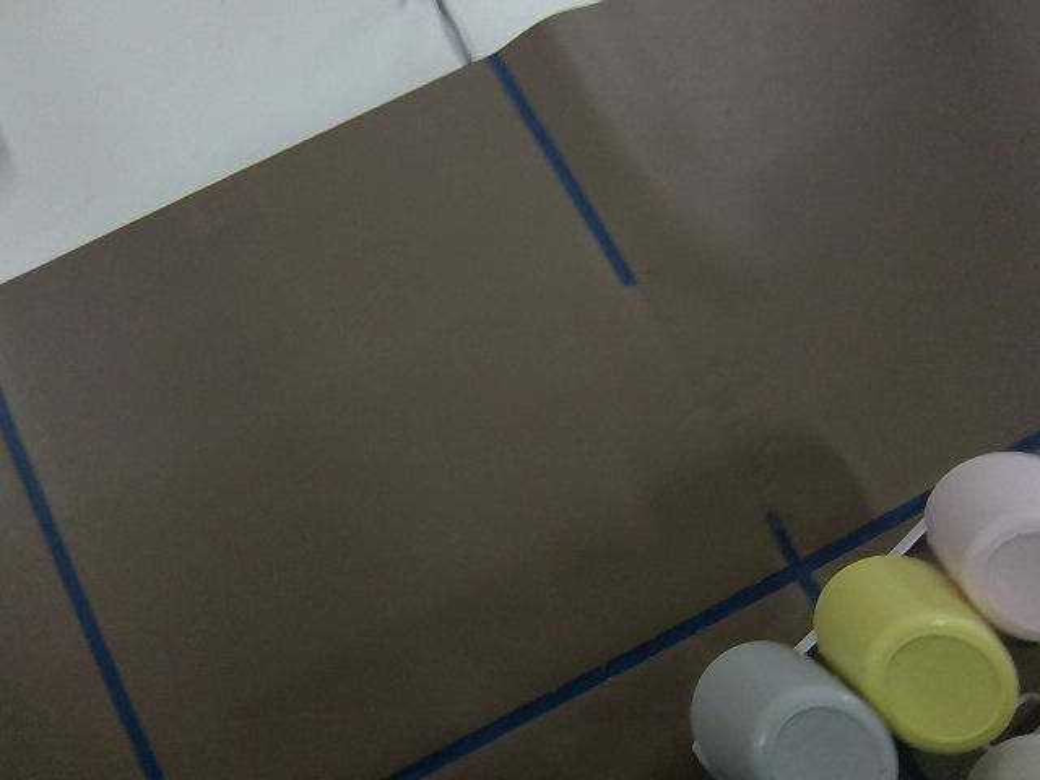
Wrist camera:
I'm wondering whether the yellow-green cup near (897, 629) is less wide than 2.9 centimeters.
No.
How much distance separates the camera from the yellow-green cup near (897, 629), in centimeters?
Approximately 30.7 centimeters.
